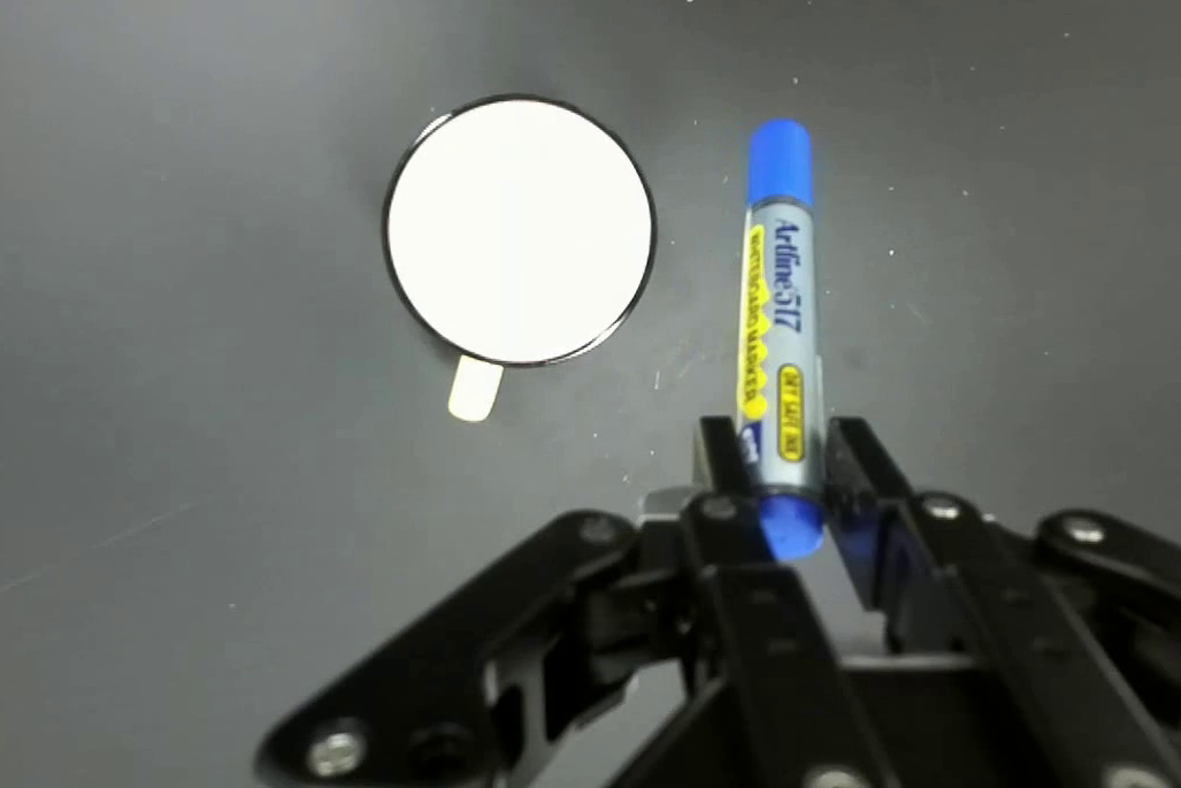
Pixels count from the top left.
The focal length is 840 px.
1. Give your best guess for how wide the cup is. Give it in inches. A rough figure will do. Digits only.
4
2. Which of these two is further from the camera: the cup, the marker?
cup
